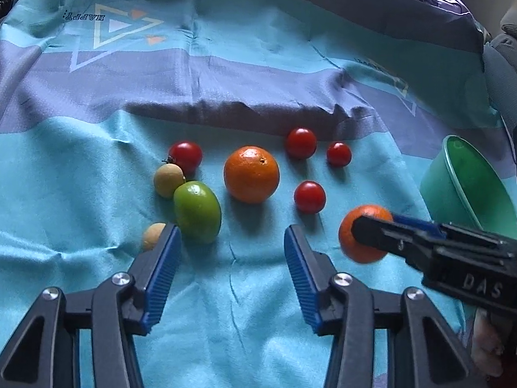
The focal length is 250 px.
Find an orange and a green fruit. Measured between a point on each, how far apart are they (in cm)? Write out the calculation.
Orange: pixel (250, 168), depth ~ 18.8 cm
Green fruit: pixel (198, 211), depth ~ 16.8 cm
Gap across the image ~ 4.7 cm
Depth gap = 18.8 - 16.8 = 2.0 cm
Distance = sqrt(gap across the image**2 + depth gap**2) = sqrt(4.7**2 + 2.0**2) = 5.1 cm
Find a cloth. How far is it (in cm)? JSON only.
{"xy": [152, 41], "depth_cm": 33.2}
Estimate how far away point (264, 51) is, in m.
0.386
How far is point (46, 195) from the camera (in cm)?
16.1
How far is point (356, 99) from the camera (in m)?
0.325
